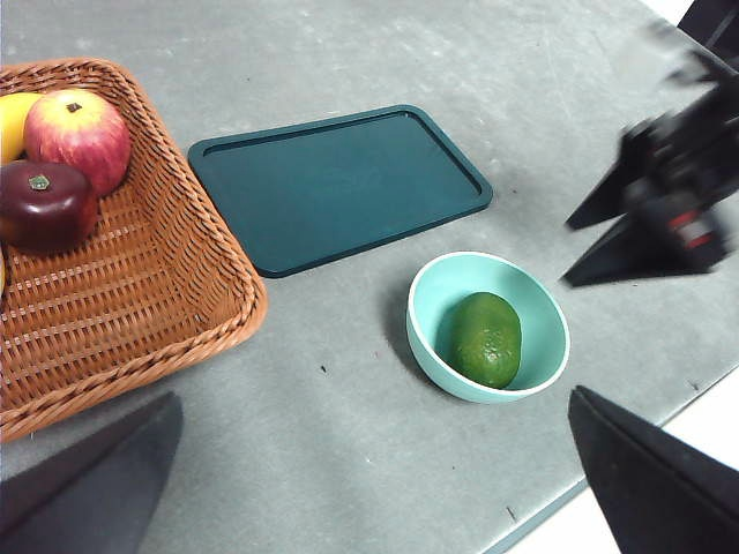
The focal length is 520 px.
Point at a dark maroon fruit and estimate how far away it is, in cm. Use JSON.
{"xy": [45, 202], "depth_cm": 32.9}
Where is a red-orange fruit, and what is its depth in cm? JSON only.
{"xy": [76, 137], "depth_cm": 36.0}
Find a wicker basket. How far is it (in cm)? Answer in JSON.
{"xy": [140, 300], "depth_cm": 36.6}
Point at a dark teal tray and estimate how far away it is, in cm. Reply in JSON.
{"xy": [336, 186], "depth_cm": 49.2}
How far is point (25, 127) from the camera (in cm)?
36.2
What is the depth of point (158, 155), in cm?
38.7
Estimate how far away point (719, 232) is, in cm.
29.2
